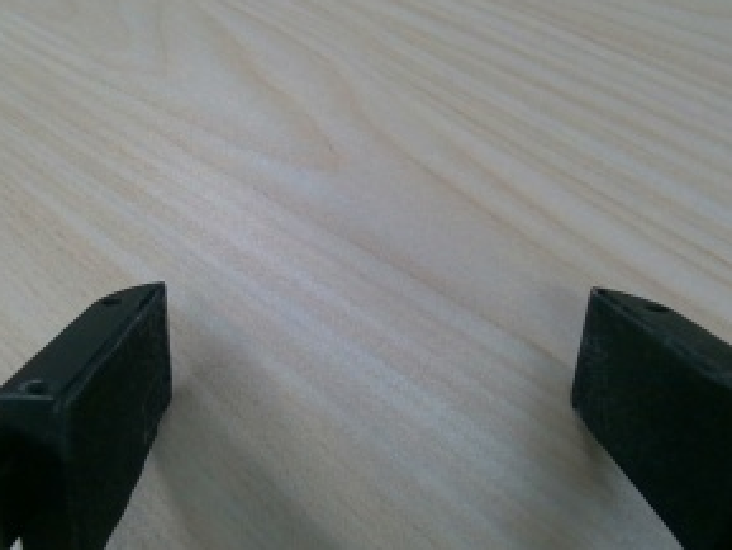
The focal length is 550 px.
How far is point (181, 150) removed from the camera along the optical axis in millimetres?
132

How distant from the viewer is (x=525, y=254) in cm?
12.5

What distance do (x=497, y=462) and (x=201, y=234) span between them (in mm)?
77

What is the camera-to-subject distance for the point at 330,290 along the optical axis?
11.6 cm

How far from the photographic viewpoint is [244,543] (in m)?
0.09

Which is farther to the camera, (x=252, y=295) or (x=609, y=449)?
(x=252, y=295)

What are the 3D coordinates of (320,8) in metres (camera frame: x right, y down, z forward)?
(-0.014, -0.078, 0.161)

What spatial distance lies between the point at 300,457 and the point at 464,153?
0.08m

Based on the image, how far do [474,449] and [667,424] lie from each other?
3.7 cm

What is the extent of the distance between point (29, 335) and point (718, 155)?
0.539 feet

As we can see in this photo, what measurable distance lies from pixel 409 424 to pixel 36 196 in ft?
0.33

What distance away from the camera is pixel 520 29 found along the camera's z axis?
16.2cm

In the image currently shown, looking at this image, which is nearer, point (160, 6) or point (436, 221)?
point (436, 221)

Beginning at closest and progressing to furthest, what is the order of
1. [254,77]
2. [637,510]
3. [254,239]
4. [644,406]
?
[644,406], [637,510], [254,239], [254,77]

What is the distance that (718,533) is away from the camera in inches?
2.59

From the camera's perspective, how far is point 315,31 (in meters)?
0.16

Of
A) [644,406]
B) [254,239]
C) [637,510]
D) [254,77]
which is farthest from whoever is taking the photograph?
[254,77]

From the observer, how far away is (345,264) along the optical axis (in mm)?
120

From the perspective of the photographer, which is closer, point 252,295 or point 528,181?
point 252,295

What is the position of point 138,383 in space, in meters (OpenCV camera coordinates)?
(-0.032, 0.015, 0.074)

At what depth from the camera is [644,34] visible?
16.4 centimetres

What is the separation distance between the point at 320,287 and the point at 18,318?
2.48 inches

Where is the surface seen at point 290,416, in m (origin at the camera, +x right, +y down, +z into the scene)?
(-0.014, 0.027, 0.103)
